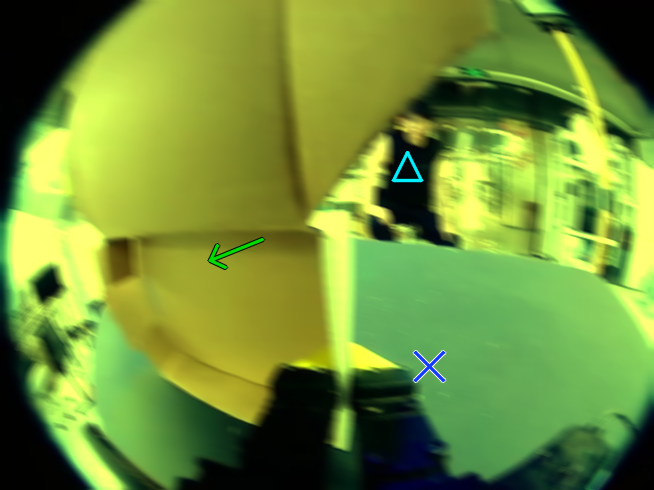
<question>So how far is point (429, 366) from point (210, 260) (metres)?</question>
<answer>0.20 m</answer>
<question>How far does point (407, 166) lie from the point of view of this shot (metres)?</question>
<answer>1.28 m</answer>
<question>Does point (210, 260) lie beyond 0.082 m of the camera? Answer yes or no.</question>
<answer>yes</answer>
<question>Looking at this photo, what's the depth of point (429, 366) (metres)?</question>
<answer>0.17 m</answer>
